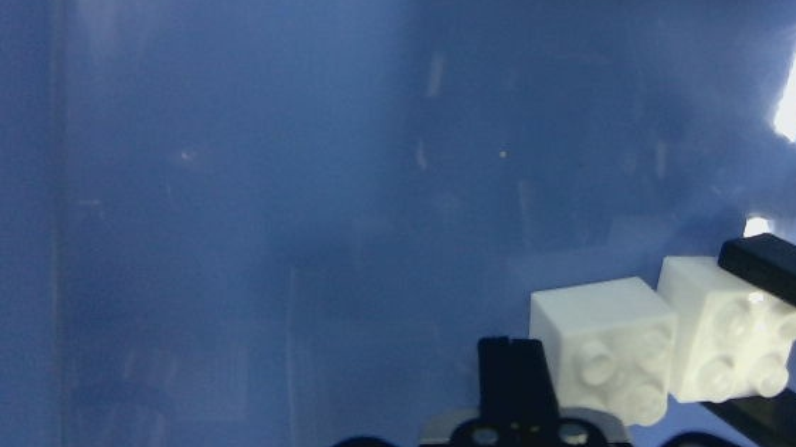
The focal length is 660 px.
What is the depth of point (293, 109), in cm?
14.0
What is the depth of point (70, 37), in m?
0.123
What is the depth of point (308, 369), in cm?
16.1
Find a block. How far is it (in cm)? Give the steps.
Position in the image: (739, 332)
Edge pixels: (731, 274), (731, 398)
Size in the image = 398 - 274 = 124 px
True size ≈ 3.2 cm
Depth = focal length · true size / size in the image = 660 · 3.2 / 124 = 17.0 cm
